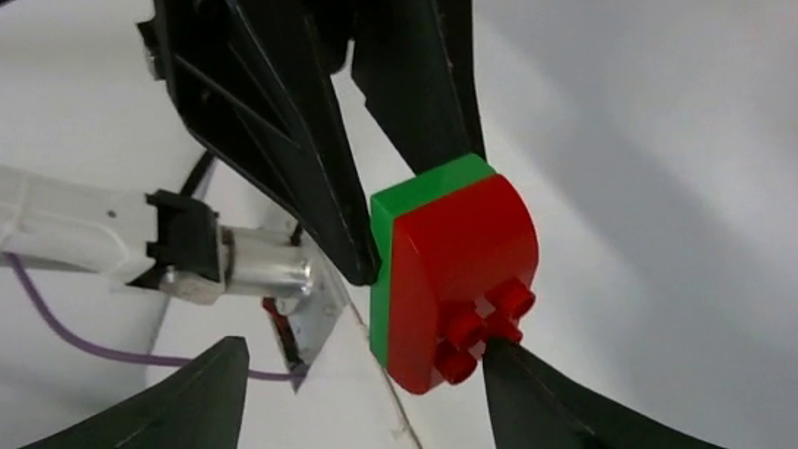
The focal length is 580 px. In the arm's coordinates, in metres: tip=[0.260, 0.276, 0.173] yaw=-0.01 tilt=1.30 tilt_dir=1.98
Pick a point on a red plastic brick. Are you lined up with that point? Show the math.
Red plastic brick: pixel (464, 253)
Spot straight below the gripper: (399, 352)
Offset right in the picture ≈ 0.034 m
Offset up in the picture ≈ 0.018 m
Picture right, in the arm's axes = (cos(yaw), sin(yaw)) = (cos(-0.01), sin(-0.01)) = (1.000, -0.010)
Picture up, in the arm's axes = (-sin(yaw), cos(yaw)) = (0.010, 1.000)
Move = offset right * picture right + offset up * picture up = 0.034 * (1.000, -0.010) + 0.018 * (0.010, 1.000) = (0.034, 0.018) m
Target = tip + move = (0.260, 0.276) + (0.034, 0.018) = (0.294, 0.294) m
Length of the move = sqrt(0.034^2 + 0.018^2) = 0.038 m
Lined up (within 0.02 m)? 0.038 >= 0.02, so no
